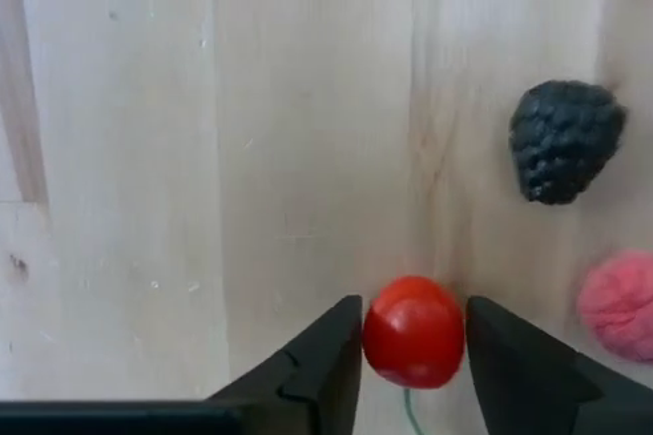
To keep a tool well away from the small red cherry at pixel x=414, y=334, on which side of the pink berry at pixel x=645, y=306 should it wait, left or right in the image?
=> right
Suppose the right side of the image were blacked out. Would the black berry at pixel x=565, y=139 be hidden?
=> yes
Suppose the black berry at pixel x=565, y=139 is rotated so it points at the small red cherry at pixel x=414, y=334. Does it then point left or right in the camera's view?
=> left
